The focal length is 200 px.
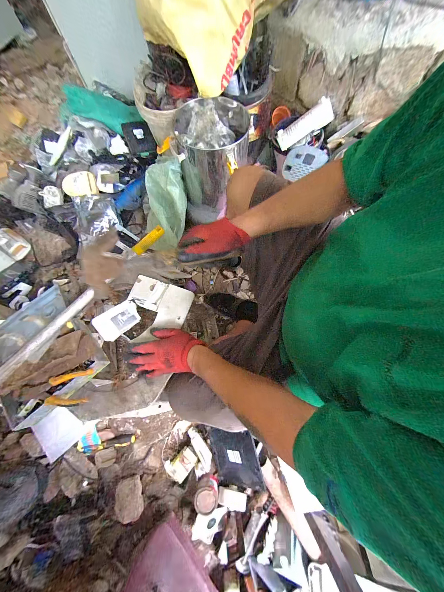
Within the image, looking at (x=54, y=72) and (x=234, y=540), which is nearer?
(x=234, y=540)

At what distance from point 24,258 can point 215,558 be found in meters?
1.475

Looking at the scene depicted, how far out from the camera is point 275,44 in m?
0.835

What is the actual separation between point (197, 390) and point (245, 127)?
106.0cm

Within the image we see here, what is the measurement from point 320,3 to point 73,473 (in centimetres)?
197.8

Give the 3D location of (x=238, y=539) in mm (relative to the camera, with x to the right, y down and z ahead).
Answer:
(50, 732, 598)

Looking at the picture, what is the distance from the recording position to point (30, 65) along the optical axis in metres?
1.498

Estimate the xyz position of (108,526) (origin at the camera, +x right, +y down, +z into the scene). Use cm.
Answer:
(-37.7, 76.9, 66.3)

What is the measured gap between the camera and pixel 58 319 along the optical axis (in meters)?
0.480

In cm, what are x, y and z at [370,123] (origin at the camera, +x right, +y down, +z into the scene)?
(68.3, -79.2, 91.3)

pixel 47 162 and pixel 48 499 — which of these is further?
pixel 47 162

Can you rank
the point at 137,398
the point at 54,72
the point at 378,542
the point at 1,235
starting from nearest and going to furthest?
the point at 378,542 < the point at 137,398 < the point at 1,235 < the point at 54,72

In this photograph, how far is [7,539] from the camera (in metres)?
0.627

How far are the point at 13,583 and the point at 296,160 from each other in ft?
5.934

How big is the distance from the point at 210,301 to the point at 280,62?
1.092 metres

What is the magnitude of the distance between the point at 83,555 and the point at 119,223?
126.9cm

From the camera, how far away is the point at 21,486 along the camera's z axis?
640 mm

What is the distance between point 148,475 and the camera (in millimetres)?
705

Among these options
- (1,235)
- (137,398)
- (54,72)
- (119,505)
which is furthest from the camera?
(54,72)

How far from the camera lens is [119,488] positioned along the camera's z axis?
2.285 ft

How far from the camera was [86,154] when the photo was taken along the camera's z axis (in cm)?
96.7

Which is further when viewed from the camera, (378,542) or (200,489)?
(200,489)

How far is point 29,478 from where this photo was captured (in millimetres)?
662
